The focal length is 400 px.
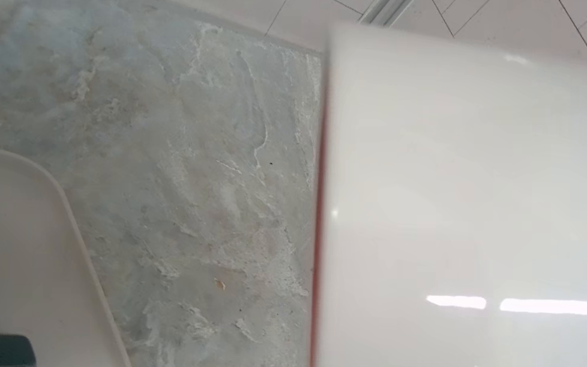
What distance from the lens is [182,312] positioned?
31.9 centimetres

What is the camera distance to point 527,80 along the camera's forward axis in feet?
0.23

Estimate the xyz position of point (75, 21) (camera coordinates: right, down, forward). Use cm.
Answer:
(-17.9, -12.5, 42.4)

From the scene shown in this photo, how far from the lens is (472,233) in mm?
59

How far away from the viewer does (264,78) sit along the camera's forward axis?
0.54 m

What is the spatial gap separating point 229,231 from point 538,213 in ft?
1.12

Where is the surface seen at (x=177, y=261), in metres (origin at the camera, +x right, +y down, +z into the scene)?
(-0.088, 0.060, 0.342)

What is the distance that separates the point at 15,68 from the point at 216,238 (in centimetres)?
18.0

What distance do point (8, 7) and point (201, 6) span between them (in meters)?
0.21

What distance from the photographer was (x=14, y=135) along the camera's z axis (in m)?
0.33

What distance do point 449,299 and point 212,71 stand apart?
1.530 feet

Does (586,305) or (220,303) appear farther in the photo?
(220,303)

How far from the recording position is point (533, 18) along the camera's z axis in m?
0.52

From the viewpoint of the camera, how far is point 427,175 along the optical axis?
0.06 meters

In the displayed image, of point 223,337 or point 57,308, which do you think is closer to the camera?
point 57,308

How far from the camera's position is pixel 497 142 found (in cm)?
6.5

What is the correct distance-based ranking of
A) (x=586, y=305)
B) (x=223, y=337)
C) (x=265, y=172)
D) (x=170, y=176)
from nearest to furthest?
1. (x=586, y=305)
2. (x=223, y=337)
3. (x=170, y=176)
4. (x=265, y=172)

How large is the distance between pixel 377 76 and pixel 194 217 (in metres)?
0.32

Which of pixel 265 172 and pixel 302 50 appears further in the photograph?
pixel 302 50

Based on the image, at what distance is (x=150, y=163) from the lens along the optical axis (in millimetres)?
381

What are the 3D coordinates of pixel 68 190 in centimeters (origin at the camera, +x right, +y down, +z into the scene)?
(-15.3, 0.8, 32.9)

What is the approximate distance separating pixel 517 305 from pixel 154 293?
0.982 feet

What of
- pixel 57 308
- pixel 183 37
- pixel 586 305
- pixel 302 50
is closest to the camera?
pixel 586 305
